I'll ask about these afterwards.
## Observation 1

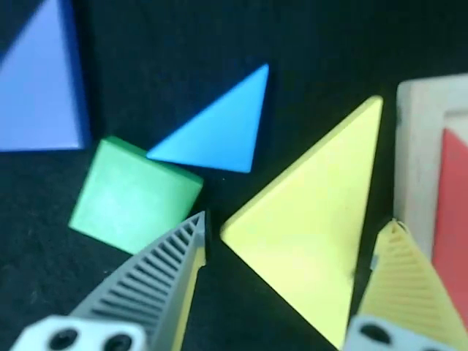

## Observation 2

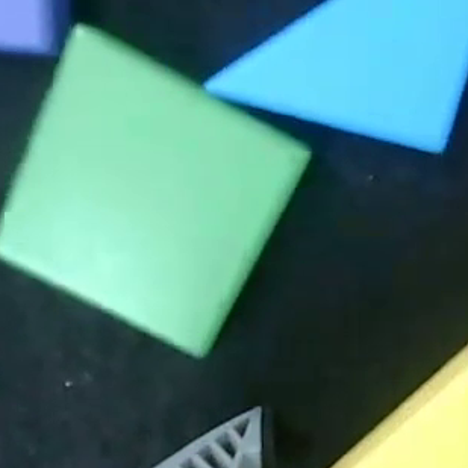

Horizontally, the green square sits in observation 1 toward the left.
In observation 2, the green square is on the left.
